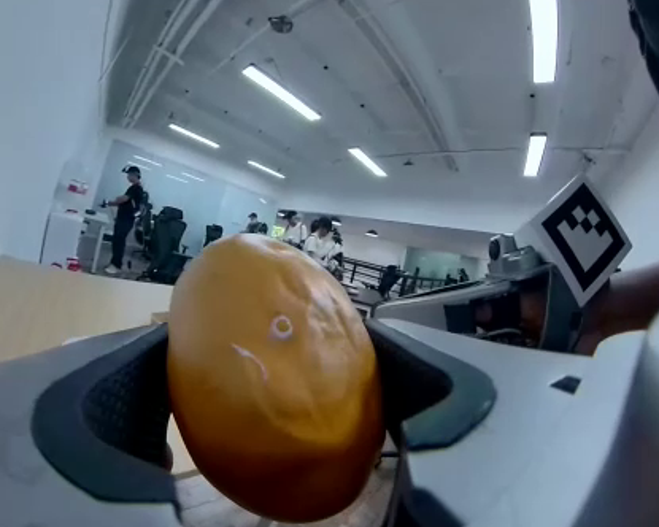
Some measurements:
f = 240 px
| farthest of the spot at (x=213, y=7) and the spot at (x=486, y=123) | spot at (x=486, y=123) |
| lens-to-spot at (x=404, y=121) distance (m) | 3.5 |
| the spot at (x=478, y=75) or the spot at (x=334, y=83) farther away | spot at (x=334, y=83) |
| depth to the spot at (x=231, y=76) (m) | 2.8 |
